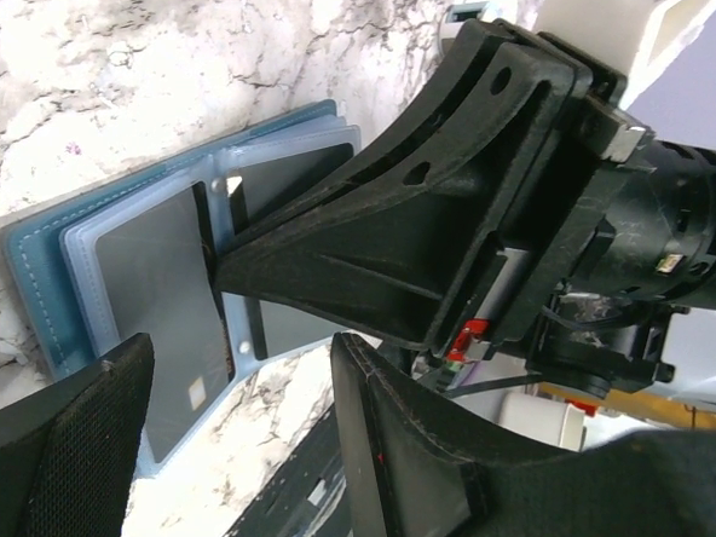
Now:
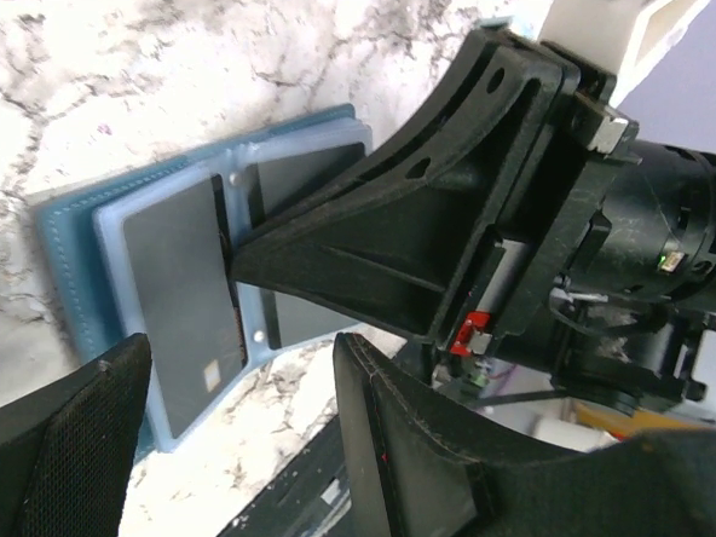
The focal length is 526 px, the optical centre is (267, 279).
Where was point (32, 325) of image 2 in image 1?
[4, 371]
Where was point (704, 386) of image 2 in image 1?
[673, 367]
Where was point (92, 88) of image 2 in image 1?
[58, 105]
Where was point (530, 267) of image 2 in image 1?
[532, 276]
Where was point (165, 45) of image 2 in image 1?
[135, 51]
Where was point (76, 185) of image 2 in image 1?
[44, 206]
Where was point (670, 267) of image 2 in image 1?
[668, 269]
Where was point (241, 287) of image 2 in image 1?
[226, 297]
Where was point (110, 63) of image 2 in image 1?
[76, 75]
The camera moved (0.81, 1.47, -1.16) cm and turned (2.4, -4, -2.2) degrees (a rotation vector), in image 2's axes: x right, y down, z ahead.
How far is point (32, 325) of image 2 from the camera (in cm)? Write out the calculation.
Match in image 1: (4, 371)
Lens distortion: small
Corrected for the turn = (4, 371) rotated by (-2.4, 4, 2.2) degrees = (43, 381)
Disparity in y = 381 - 325 = 56 px
Pixels from centre = 381 - 279 = 102 px
Depth = (focal length * move down - pixels from centre * move ahead) / disparity = (526 * 1.47 - 102 * (-1.16)) / 56 = (773.22 - (-118.32)) / 56 = 891.54 / 56 = 15.9 cm
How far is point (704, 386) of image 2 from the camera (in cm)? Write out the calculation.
Match in image 1: (673, 367)
Lens distortion: small
Corrected for the turn = (673, 367) rotated by (-2.4, 4, 2.2) degrees = (735, 413)
Disparity in x = 735 - 704 = 31 px
Pixels from centre = 735 - 267 = 468 px
Depth = (focal length * move right - pixels from centre * move ahead) / disparity = (526 * 0.81 - 468 * (-1.16)) / 31 = (426.06 - (-542.88)) / 31 = 968.94 / 31 = 31.3 cm
